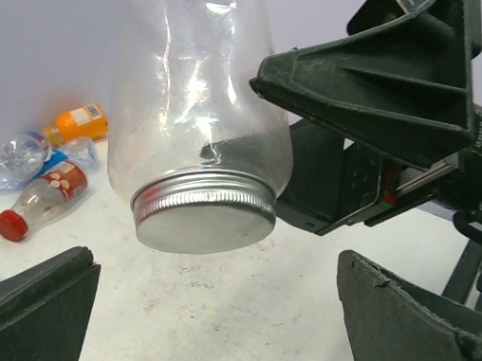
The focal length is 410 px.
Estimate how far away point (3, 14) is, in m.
0.642
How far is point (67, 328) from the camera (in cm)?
12.3
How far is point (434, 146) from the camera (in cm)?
15.5
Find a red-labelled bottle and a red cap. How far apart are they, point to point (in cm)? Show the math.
Red-labelled bottle: pixel (50, 192), depth ≈ 57.2 cm
Red cap: pixel (10, 224), depth ≈ 52.7 cm
Offset in the image plane ≈ 5.4 cm
Depth offset = 57.2 - 52.7 = 4.5 cm
Distance = √(offset in the image plane² + depth offset²) = √(5.4² + 4.5²) = 7.0 cm
